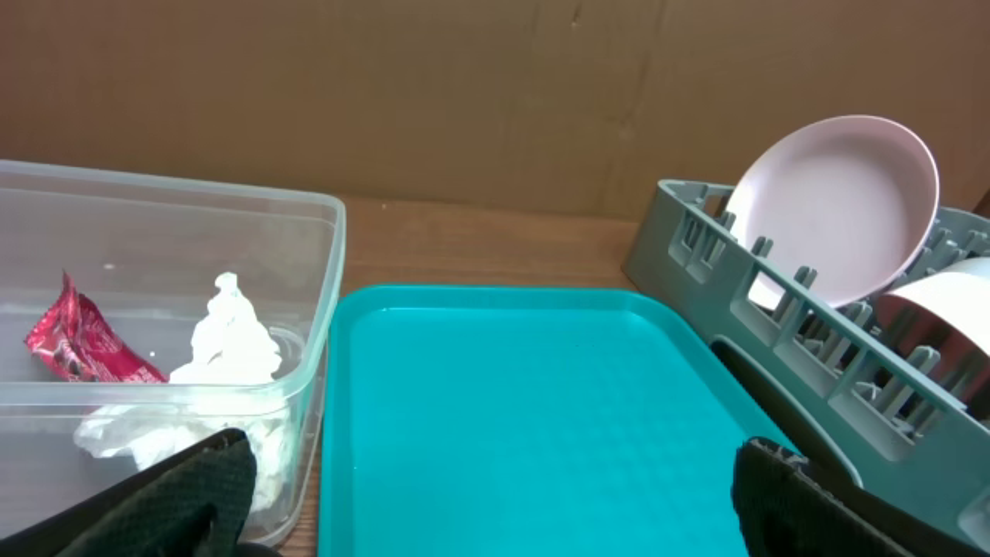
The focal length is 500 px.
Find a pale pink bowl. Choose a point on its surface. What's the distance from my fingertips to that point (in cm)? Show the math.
Where the fingertips would meet: pixel (491, 458), depth ≈ 9.5 cm
Pale pink bowl: pixel (837, 192), depth ≈ 44.2 cm
Forward = object depth - fingertip depth = 44.2 - 9.5 = 34.7 cm
Right of the fingertips ≈ 30.4 cm
Down from the fingertips ≈ -11.2 cm
Distance = √(forward² + right² + down²) = √(34.7² + 30.4² + (-11.2)²) = 47.5 cm
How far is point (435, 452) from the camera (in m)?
0.30
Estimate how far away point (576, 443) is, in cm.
32.4
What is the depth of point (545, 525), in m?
0.27
